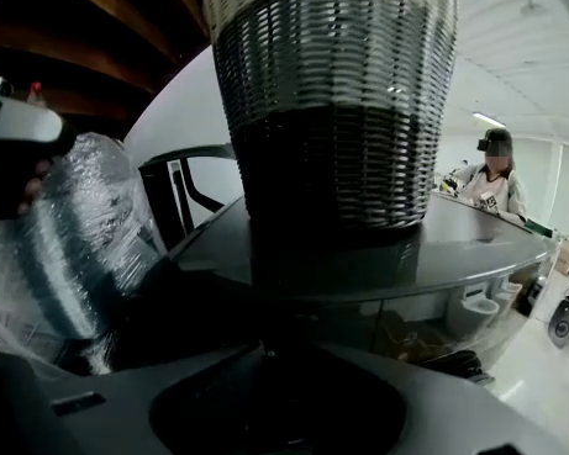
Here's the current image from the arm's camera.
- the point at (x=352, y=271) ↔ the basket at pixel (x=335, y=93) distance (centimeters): 17.8
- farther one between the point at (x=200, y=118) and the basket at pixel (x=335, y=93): point at (x=200, y=118)
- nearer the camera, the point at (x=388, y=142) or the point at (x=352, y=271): point at (x=352, y=271)
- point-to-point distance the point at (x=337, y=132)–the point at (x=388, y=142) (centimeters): 5.9
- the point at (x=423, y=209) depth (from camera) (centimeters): 23.5
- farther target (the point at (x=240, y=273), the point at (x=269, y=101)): point at (x=269, y=101)
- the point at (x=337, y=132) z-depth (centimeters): 18.7
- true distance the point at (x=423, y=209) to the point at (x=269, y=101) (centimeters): 24.7
